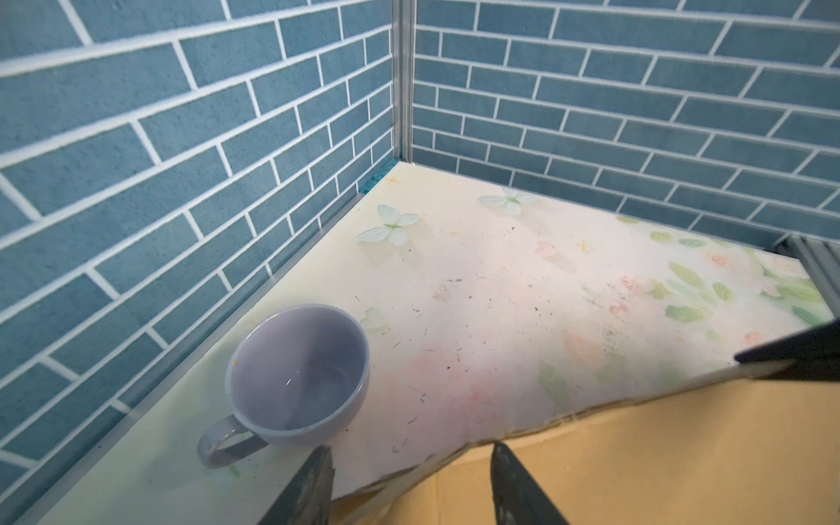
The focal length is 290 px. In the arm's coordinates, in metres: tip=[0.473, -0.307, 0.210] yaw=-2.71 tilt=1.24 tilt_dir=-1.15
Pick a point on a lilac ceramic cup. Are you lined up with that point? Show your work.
Lilac ceramic cup: pixel (299, 367)
Where the gripper would land, going straight down: below the picture
Gap right in the picture: about -0.116 m
Gap up in the picture: about 0.128 m
Picture right, in the arm's axes = (cos(yaw), sin(yaw)) = (cos(-2.71), sin(-2.71)) = (-0.908, -0.418)
Picture up, in the arm's axes = (-sin(yaw), cos(yaw)) = (0.418, -0.908)
Move = gap right * picture right + gap up * picture up = -0.116 * (-0.908, -0.418) + 0.128 * (0.418, -0.908) = (0.159, -0.068) m
Goal = tip + move = (0.473, -0.307) + (0.159, -0.068) = (0.632, -0.375) m
Length of the move = sqrt(0.159^2 + (-0.068)^2) = 0.173 m
Lined up (within 0.02 m)? 0.173 >= 0.02, so no
